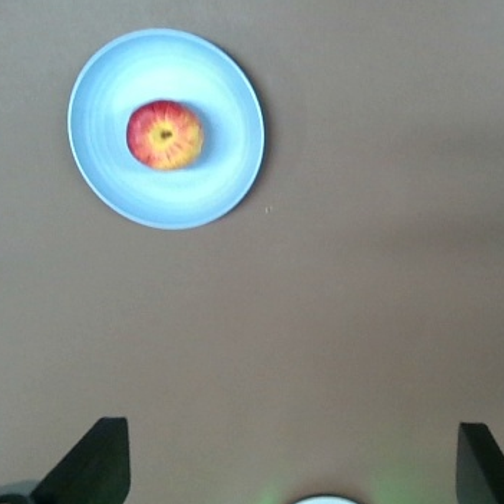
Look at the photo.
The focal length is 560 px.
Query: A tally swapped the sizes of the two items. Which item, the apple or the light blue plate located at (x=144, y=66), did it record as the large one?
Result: the apple
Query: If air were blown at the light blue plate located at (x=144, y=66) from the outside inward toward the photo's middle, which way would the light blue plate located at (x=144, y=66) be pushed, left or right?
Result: right
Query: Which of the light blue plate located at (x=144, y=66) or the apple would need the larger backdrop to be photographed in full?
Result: the light blue plate
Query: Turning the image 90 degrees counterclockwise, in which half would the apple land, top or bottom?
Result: bottom
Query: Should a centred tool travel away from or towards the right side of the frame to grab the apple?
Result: away from
